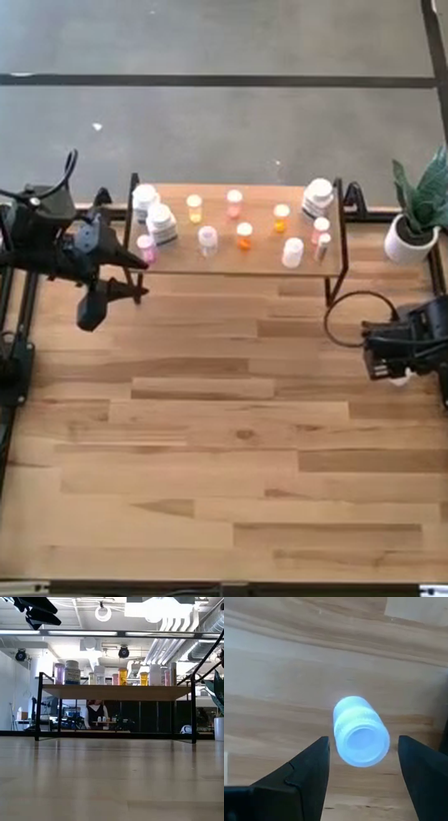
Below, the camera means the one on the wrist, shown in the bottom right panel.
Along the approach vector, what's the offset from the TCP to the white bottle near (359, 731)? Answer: The white bottle near (359, 731) is 1.0 centimetres ahead.
